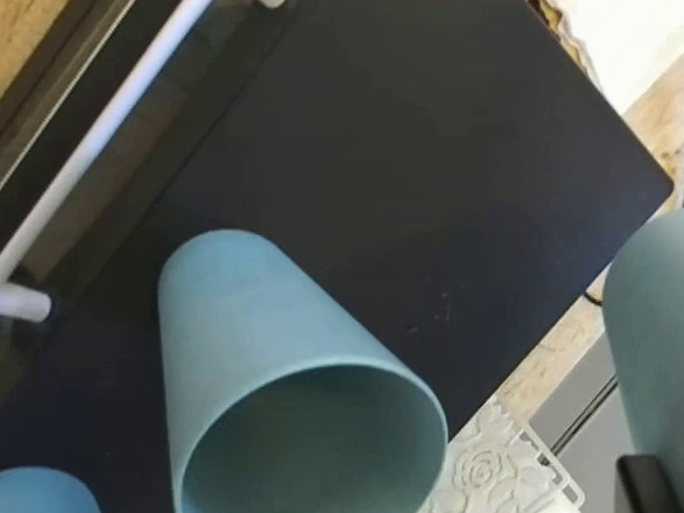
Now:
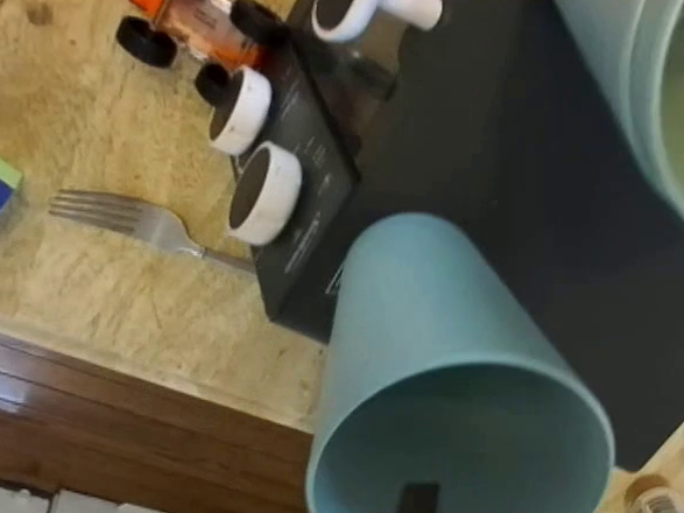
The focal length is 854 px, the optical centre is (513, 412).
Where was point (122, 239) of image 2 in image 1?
out of view
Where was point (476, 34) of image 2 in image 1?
[83, 332]
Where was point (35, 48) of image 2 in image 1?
out of view
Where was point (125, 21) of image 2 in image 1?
out of view
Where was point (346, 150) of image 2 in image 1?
out of view
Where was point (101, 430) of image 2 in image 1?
out of view
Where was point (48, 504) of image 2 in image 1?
out of view
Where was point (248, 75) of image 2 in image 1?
out of view
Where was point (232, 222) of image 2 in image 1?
out of view
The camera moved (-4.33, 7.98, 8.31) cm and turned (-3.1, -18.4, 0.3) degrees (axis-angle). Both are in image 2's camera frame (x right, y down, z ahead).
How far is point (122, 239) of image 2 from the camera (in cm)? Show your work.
Match in image 1: out of view, so can't triangulate
Depth by eye ≈ 52.0 cm
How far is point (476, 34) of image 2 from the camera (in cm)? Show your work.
Match in image 1: (83, 332)
Lens distortion: small
Corrected for the turn = (83, 332) rotated by (3.1, 18.4, -0.3) degrees = (386, 296)
Shift in y = 296 - 34 = 262 px
Pixels from centre = 296 - 412 = -116 px
Depth = (focal length * move down - pixels from centre * move ahead) / shift = (854 * 7.98 - (-116) * 8.31) / 262 = (6814.92 - (-963.96)) / 262 = 7778.88 / 262 = 29.7 cm
